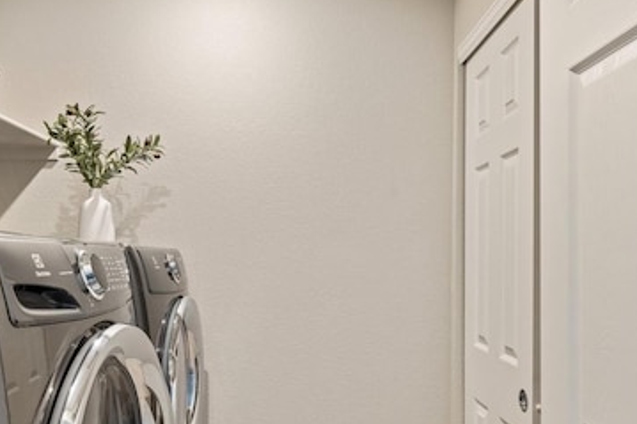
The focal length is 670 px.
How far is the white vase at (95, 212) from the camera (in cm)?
220.5
